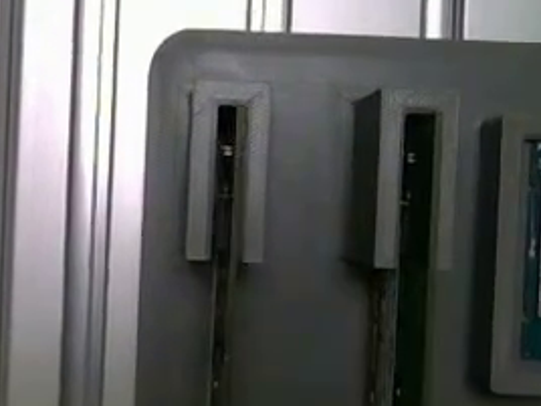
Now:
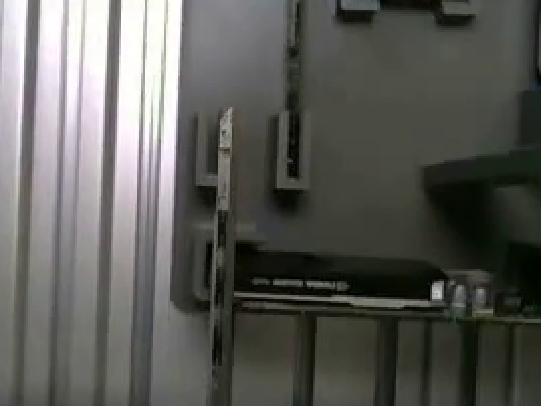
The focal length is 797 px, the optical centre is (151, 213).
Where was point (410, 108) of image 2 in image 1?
out of view
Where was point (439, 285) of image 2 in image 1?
out of view
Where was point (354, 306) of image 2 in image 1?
out of view
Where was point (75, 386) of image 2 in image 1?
out of view
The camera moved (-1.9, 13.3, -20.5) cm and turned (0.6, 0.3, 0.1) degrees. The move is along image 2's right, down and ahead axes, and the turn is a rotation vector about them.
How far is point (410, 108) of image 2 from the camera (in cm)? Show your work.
Match in image 1: out of view, so can't triangulate
Estimated depth ≈ 37.7 cm
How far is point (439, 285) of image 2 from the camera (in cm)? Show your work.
Match in image 1: out of view, so can't triangulate
Estimated depth ≈ 30.6 cm
